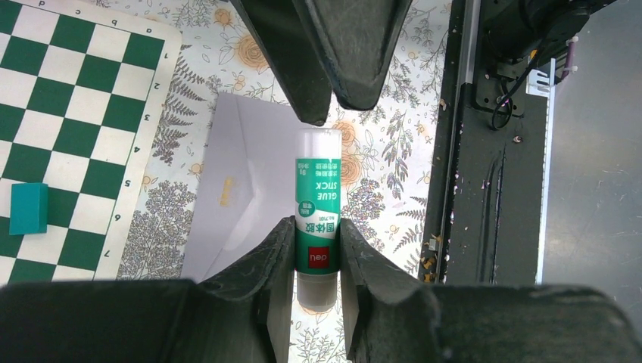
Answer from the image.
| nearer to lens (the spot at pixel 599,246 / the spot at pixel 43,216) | The spot at pixel 43,216. |
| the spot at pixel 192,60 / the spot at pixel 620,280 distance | 23in. |
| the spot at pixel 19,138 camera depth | 13in. |
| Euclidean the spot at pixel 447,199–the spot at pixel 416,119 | 4in. |
